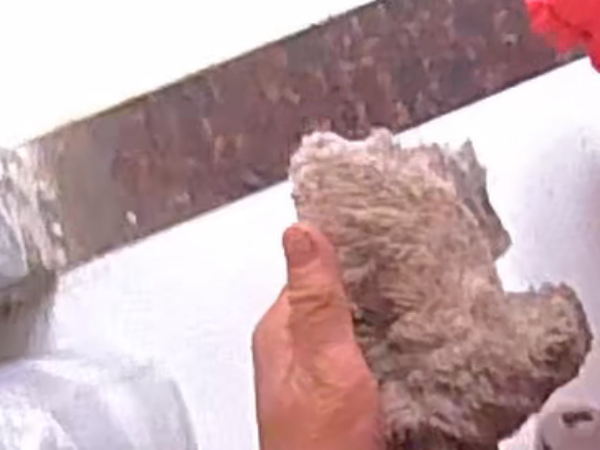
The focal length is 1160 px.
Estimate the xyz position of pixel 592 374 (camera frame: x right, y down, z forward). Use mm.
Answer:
(354, 181, 1399)

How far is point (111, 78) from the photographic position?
1550 millimetres

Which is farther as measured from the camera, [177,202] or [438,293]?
[177,202]

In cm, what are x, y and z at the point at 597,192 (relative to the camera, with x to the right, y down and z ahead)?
(34.9, -3.7, 134.4)

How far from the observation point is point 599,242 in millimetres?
1359

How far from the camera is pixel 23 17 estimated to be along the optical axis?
1518 mm

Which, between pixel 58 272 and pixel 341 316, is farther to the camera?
pixel 58 272

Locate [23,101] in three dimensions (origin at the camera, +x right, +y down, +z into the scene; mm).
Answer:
(-357, -160, 1525)

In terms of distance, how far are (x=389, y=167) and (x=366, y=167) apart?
0.010 meters

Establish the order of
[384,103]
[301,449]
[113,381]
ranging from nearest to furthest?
[301,449] < [113,381] < [384,103]

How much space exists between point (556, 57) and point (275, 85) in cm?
33.0

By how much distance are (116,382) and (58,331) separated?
180 millimetres

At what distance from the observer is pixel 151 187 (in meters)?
1.380

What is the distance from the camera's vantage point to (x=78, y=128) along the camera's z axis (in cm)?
137.2

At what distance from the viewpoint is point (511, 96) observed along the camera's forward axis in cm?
134.7

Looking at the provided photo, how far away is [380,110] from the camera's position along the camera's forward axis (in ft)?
4.453

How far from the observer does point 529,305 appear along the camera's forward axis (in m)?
0.474

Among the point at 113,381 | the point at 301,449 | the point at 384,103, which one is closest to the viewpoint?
the point at 301,449

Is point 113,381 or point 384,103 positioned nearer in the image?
point 113,381

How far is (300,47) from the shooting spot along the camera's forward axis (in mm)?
1357

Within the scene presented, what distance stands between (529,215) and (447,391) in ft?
3.218

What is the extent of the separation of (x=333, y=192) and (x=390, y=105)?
0.928m

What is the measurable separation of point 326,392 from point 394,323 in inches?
1.77
